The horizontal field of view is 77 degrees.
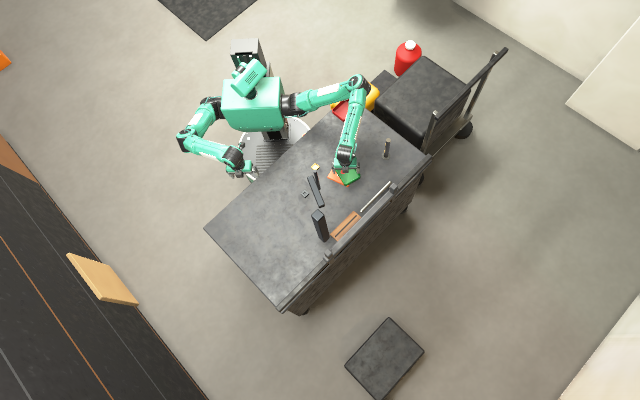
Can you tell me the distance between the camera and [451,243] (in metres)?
2.826

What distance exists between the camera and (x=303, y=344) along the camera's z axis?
268.2cm

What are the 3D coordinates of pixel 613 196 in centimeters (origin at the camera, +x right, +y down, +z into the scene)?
(207.4, -2.5, 284.0)

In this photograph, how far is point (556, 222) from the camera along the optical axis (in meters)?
2.813

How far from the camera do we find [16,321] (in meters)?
1.644

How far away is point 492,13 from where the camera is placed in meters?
3.340

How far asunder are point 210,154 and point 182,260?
1.448 metres

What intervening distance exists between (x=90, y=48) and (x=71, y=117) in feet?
2.412

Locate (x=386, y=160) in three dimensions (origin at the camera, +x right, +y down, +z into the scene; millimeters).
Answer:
(366, -218, 2213)

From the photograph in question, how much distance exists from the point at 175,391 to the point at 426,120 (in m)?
2.202

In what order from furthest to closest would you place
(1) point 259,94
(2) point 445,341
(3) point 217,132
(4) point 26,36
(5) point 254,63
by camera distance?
(4) point 26,36 → (3) point 217,132 → (2) point 445,341 → (1) point 259,94 → (5) point 254,63

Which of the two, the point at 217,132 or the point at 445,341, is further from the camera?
the point at 217,132

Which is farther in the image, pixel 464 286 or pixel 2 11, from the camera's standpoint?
pixel 2 11

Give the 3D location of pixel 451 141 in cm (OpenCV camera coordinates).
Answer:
(101.2, -45.0, 309.3)

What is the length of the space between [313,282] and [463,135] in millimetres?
1734

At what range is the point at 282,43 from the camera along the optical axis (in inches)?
140.00

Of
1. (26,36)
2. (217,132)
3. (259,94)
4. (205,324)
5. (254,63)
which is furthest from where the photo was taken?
(26,36)

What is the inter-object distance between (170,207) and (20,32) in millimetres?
2527

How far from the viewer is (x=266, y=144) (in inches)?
114.77

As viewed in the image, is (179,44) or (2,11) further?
(2,11)

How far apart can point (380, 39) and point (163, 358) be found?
2.980 m

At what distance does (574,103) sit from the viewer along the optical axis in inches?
119.60

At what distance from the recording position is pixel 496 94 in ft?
10.492
